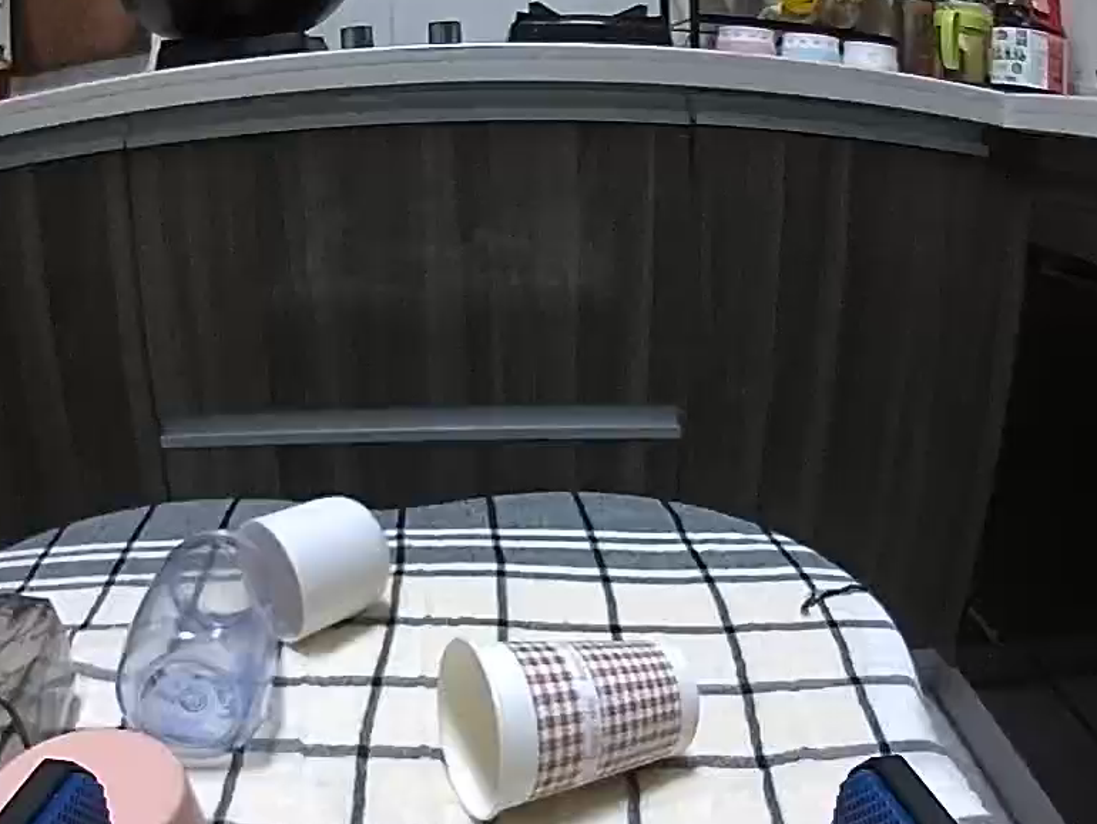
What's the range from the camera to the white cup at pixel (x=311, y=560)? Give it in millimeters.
439mm
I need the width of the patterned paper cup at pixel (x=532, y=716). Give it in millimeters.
58mm
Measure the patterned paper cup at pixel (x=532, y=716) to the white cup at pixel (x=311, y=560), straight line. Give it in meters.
0.168m
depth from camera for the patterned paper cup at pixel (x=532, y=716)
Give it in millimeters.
317mm
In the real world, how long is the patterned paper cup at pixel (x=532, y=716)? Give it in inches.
4.2in
